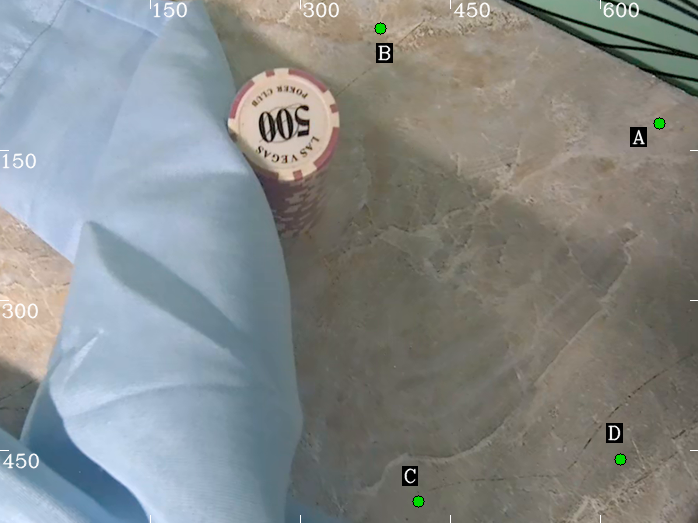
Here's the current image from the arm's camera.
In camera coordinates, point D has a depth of 250 mm.
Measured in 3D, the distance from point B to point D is 219 mm.
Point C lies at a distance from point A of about 203 mm.
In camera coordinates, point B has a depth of 283 mm.
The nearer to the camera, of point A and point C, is point C.
